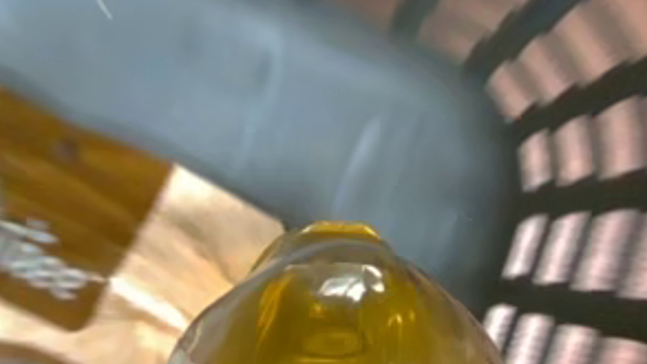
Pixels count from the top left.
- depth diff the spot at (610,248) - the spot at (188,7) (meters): -0.069
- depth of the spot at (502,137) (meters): 0.252
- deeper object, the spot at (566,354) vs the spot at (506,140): spot at (506,140)
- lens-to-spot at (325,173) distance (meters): 0.259
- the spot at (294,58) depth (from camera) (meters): 0.261
